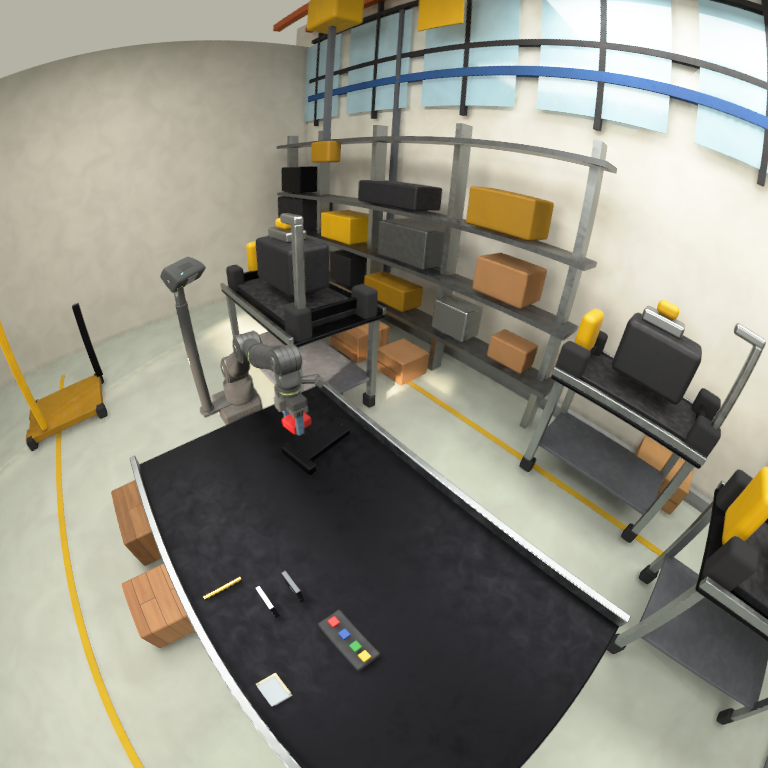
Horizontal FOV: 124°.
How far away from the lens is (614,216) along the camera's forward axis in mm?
2024

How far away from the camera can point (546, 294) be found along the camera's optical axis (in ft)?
8.986

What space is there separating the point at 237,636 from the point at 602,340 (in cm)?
250.9

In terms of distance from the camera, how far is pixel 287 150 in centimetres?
394.5

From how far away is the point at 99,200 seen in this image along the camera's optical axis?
2857 millimetres

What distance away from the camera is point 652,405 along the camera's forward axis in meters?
1.705

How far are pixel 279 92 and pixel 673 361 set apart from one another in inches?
211.72

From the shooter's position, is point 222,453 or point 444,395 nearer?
point 222,453

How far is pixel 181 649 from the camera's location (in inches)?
49.70

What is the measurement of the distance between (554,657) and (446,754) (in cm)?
42.5

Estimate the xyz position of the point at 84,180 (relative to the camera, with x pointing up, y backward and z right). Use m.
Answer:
(2.376, -2.589, -3.497)

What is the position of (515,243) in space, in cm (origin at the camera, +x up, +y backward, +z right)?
(95.0, -215.7, 88.9)

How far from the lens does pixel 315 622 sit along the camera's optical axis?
0.848m

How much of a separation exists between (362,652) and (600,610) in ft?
2.516

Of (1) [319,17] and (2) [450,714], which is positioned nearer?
(2) [450,714]

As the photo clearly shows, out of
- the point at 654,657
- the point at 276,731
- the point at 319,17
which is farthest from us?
the point at 319,17

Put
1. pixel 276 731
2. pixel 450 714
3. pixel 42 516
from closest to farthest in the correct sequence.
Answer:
pixel 276 731 → pixel 450 714 → pixel 42 516

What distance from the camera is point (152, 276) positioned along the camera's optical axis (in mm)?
3846

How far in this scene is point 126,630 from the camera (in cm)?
125.0

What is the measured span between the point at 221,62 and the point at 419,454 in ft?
16.974

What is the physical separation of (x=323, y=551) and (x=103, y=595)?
5.486 ft

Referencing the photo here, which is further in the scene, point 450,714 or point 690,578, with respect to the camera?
point 690,578

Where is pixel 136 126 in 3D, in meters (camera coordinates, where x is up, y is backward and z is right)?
(3.057, -2.678, -2.939)
